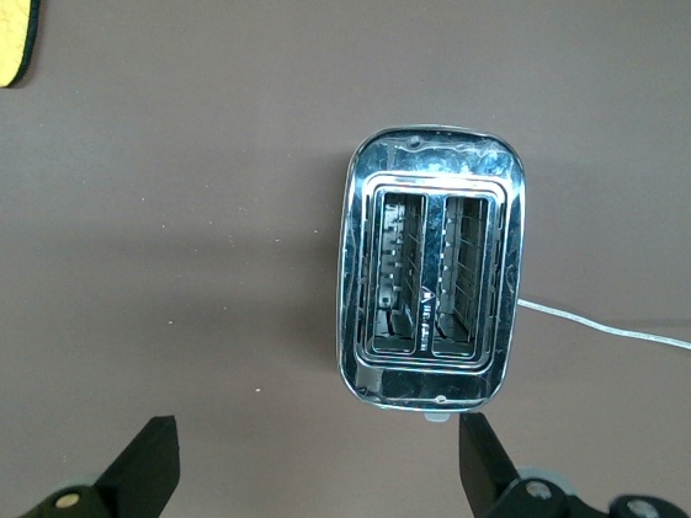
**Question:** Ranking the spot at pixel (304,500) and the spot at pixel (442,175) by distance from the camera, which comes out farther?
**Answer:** The spot at pixel (304,500)

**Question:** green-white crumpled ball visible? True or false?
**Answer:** False

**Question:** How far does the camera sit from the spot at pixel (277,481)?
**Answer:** Roughly 0.634 m

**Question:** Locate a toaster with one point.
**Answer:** (434,282)

